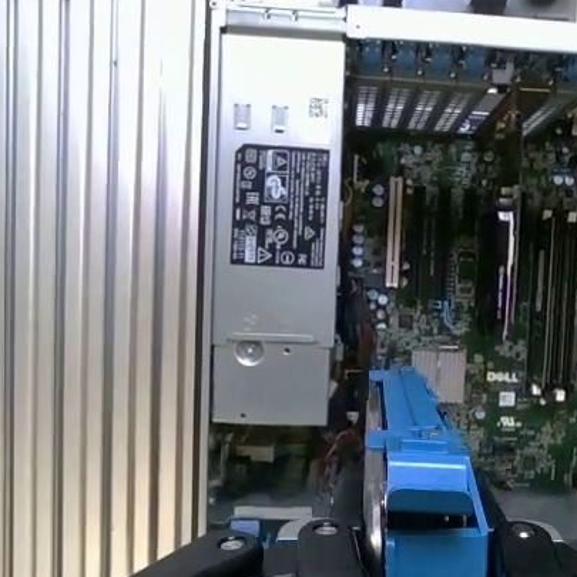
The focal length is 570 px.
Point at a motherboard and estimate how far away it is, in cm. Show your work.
Pixel: (544, 274)
Edge pixels: (539, 138), (539, 489)
Size in pixels = 489 - 138 = 351 px
Actual size: about 28.8 cm
Depth = focal length * actual size / size in pixels = 570 * 28.8 / 351 = 46.8 cm
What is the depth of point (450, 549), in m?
0.11
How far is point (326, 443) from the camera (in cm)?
39.9
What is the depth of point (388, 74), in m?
0.34
